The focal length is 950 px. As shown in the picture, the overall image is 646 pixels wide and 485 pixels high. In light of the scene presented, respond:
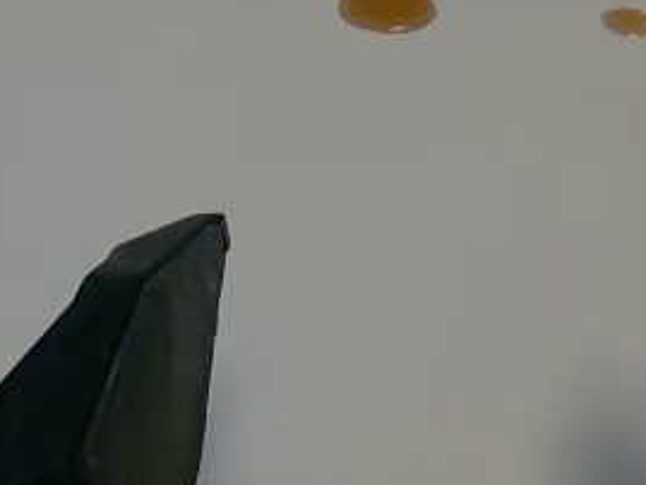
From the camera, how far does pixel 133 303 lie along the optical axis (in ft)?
0.32

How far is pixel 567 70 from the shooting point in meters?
0.25

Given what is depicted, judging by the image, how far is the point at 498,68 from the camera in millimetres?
251

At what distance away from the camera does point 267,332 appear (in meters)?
0.19

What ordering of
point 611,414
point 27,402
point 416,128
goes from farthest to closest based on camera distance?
point 416,128
point 611,414
point 27,402

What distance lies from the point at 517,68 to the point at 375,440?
0.12 meters

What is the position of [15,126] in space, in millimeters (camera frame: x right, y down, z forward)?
(-73, -28, 236)

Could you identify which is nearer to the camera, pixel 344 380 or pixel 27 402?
pixel 27 402

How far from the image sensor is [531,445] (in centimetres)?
16.9

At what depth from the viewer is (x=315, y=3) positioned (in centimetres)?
27.4

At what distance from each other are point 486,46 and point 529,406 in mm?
119

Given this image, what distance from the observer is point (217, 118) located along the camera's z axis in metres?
0.24

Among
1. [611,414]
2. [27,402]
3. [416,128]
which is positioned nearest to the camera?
[27,402]

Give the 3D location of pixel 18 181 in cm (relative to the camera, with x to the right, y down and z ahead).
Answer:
(-6.7, -1.4, 22.2)

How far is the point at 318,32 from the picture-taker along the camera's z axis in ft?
0.87

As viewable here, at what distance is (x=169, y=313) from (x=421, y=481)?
77 mm

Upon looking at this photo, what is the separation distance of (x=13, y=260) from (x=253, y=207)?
1.99 inches

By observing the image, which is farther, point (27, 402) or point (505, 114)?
point (505, 114)

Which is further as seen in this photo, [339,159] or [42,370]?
[339,159]

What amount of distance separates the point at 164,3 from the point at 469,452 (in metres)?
0.17

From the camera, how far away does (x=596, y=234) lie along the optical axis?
206 millimetres

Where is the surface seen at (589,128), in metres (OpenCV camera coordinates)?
(0.067, -0.029, 0.232)
